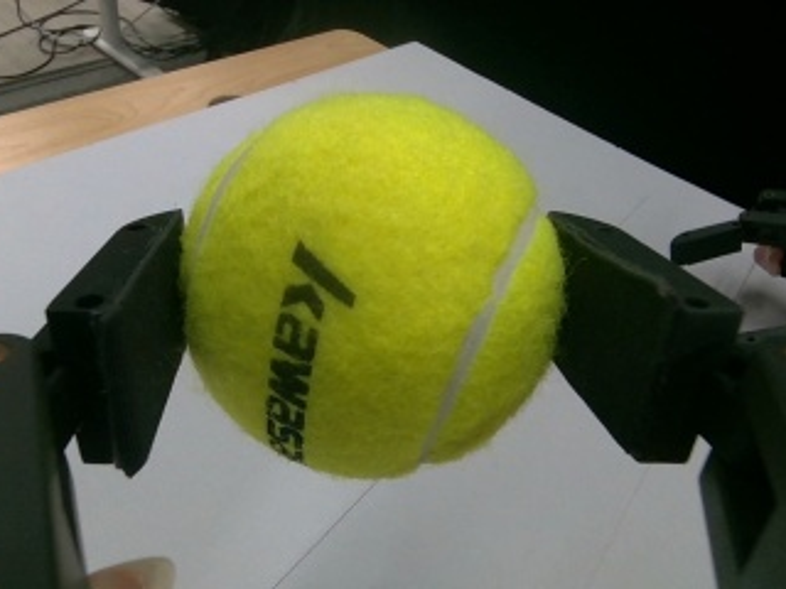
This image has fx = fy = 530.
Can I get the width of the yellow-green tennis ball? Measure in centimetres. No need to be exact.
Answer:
6 centimeters.
